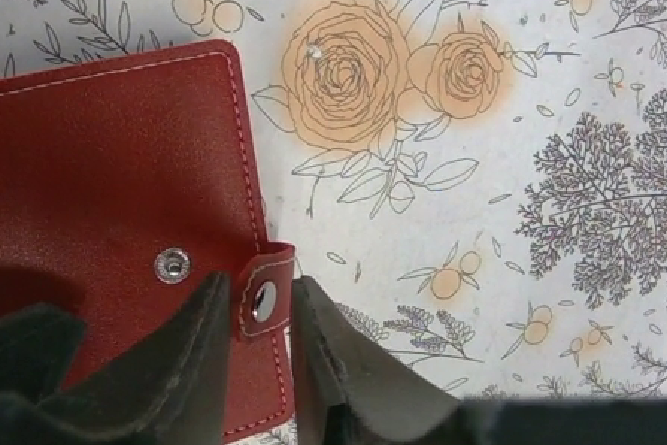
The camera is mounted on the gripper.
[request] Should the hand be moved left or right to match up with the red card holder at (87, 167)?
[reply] Left, as far as I can tell.
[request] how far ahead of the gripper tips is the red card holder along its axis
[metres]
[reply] The red card holder is 0.019 m ahead.
